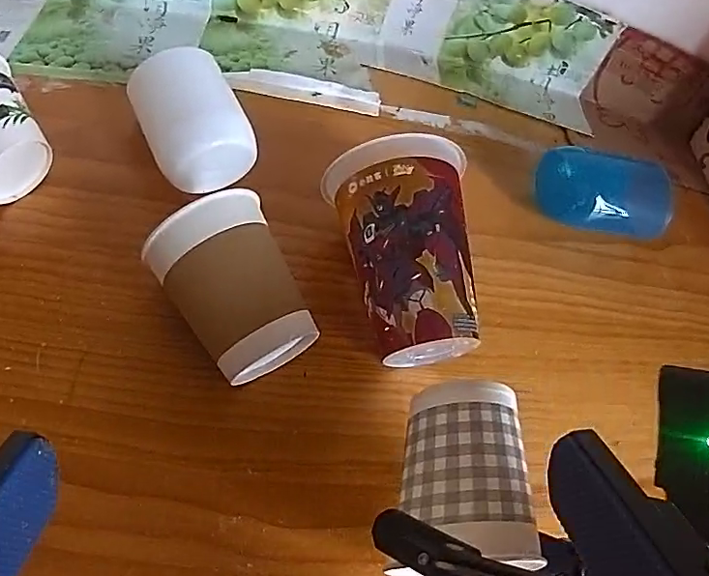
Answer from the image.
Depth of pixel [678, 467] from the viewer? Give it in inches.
It's roughly 6.0 in from the lens.
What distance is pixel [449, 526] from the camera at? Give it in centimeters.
About 22.4 cm from the camera.
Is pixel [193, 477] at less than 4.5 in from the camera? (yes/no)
No.
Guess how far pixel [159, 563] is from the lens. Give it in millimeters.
Roughly 253 mm from the viewpoint.
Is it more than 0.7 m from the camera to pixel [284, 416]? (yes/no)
No.
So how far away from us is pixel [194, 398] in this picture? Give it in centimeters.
Estimated at 30.3 cm.
